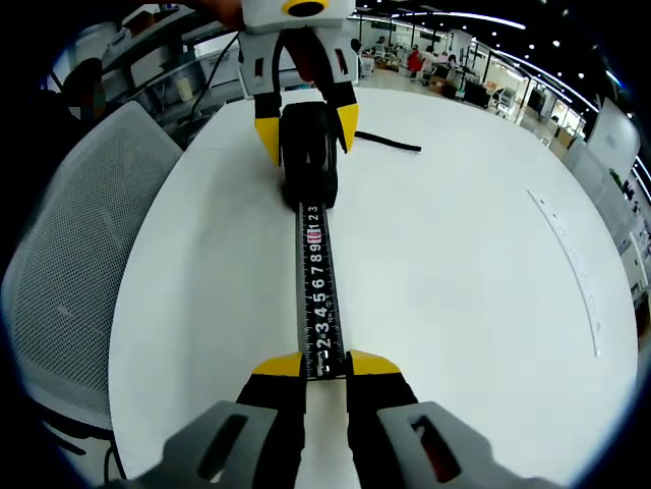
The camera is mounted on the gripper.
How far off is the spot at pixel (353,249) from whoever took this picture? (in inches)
About 6.8 inches.
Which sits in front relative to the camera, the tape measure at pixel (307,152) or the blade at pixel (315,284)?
Should be the blade.
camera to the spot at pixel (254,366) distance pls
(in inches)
Its depth is about 4.8 inches.
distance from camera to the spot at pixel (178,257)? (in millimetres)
Depth: 170 millimetres.
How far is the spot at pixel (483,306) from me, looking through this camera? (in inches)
Its depth is about 5.6 inches.
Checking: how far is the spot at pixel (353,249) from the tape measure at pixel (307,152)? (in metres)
About 0.088 metres.
